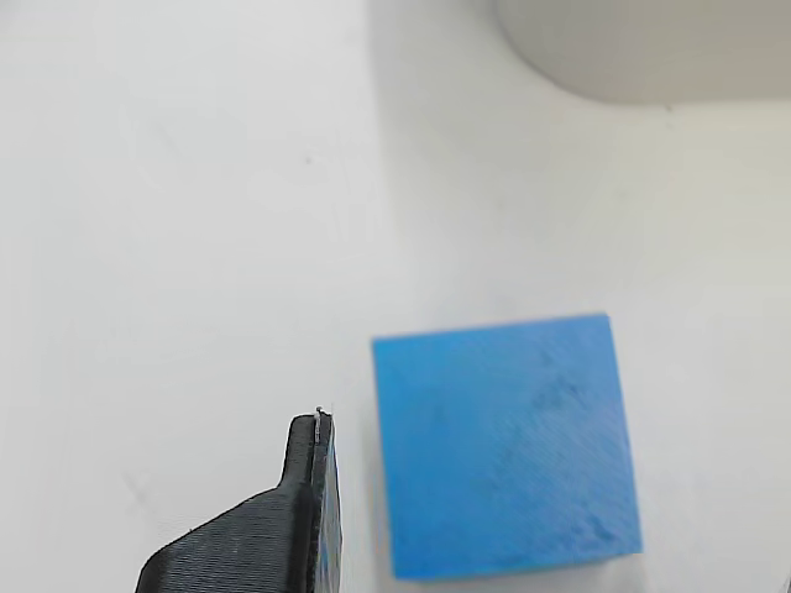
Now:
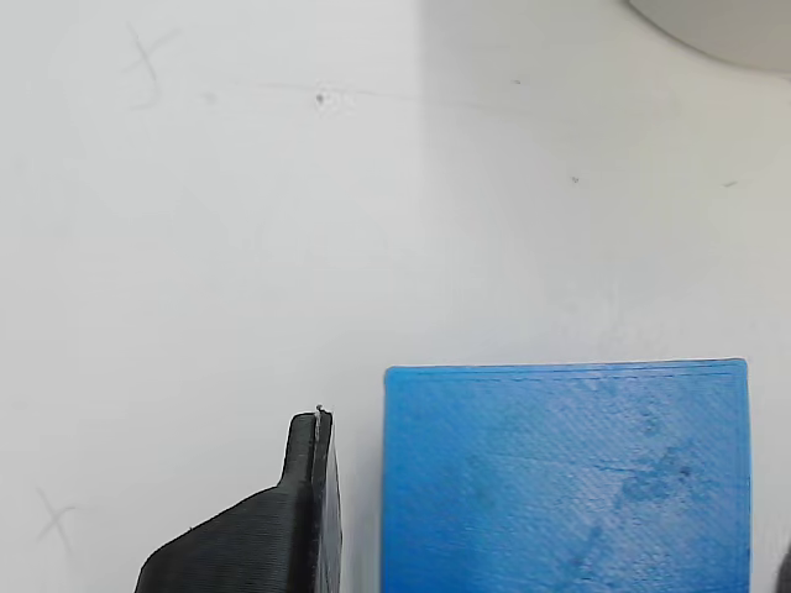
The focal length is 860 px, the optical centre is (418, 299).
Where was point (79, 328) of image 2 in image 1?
[159, 335]
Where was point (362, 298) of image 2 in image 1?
[360, 297]
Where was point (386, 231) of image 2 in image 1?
[373, 250]
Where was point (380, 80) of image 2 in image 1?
[361, 145]
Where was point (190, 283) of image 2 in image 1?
[239, 297]
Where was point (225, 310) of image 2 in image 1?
[265, 313]
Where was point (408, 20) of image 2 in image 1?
[378, 98]
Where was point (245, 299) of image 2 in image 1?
[279, 305]
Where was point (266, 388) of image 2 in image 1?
[298, 364]
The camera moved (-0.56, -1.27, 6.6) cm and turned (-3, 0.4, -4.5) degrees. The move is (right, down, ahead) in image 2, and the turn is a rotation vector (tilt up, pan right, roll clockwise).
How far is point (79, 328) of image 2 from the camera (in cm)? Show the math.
Same point in image 1: (159, 335)
Lens distortion: too large to triangulate
Estimated depth ~ 14.9 cm
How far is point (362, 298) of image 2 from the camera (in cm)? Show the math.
Same point in image 1: (360, 297)
Lens distortion: small
With the camera's turn undone = (360, 297) rotated by (3, -0.4, 4.5) degrees = (356, 247)
Shift in y = 247 - 298 = -51 px
Pixels from centre = 247 - 299 = -52 px
Depth = (focal length * move down - pixels from centre * move ahead) / shift = (860 * (-1.27) - (-52) * 6.6) / (-51) = (-1092.2 - (-343.2)) / (-51) = -749 / (-51) = 14.7 cm
